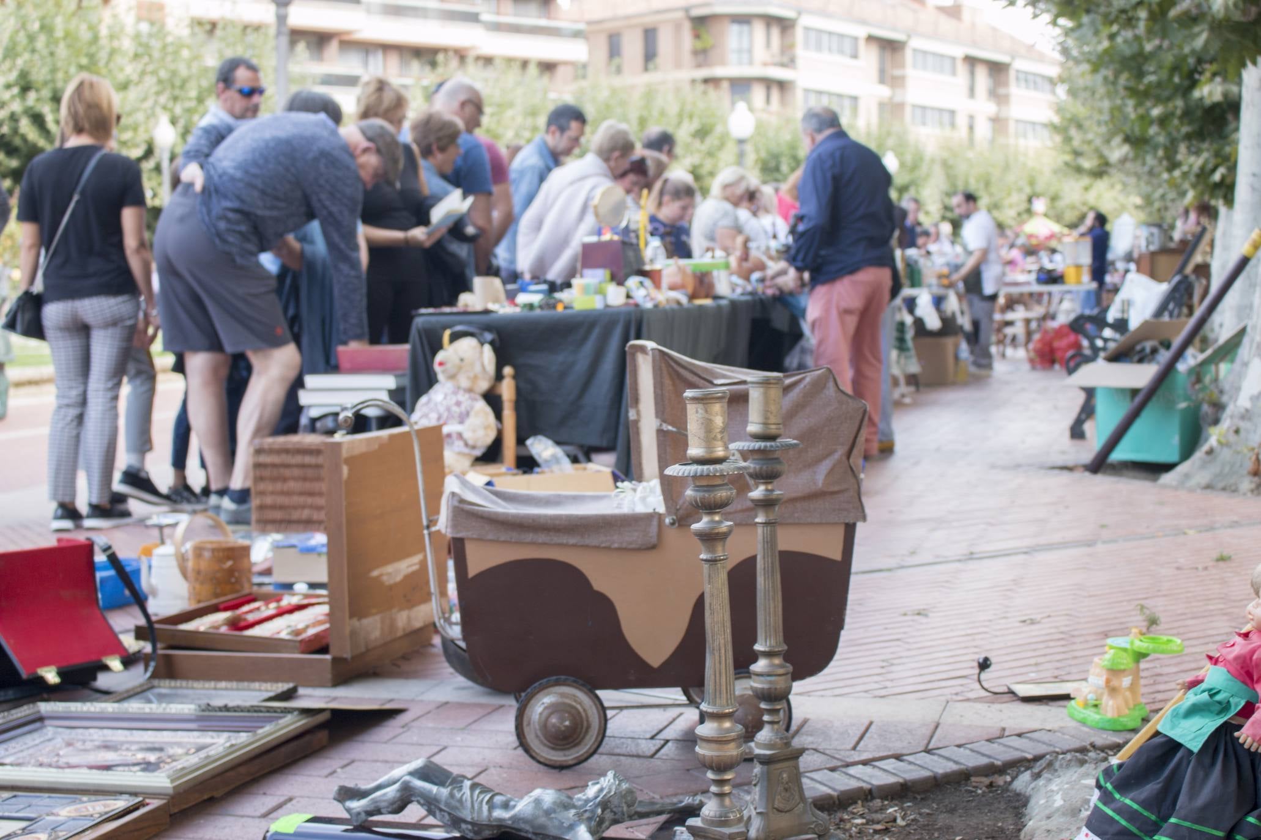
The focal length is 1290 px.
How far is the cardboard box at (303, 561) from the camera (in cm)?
537.9
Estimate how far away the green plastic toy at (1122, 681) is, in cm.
354.3
